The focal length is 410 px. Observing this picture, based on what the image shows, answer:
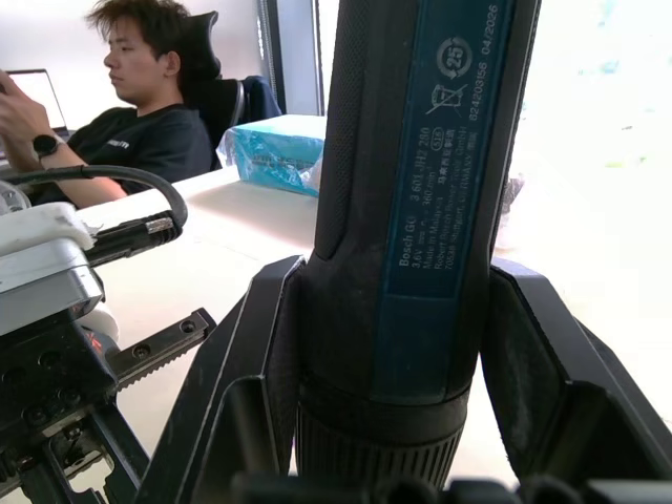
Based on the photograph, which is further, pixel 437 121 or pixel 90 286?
pixel 90 286

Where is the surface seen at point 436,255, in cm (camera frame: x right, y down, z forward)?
(1.7, 0.1, 6.9)

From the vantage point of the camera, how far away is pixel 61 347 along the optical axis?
0.451ft

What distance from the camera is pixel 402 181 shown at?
67 mm

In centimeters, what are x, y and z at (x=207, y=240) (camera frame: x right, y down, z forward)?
(-14.8, -1.1, 47.8)

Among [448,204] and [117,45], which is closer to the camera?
[448,204]

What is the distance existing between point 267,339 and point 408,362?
0.089 feet

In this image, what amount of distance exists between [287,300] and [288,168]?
0.548 m

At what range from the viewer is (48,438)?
13.1 cm

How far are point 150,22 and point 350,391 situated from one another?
3.976ft

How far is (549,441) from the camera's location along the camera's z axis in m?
0.061

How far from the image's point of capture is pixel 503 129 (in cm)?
6.5

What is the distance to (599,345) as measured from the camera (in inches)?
2.44

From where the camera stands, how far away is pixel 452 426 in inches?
3.17

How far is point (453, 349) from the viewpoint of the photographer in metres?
0.075

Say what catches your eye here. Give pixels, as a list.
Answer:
- seated person [138,114]

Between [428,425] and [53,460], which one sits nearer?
[428,425]
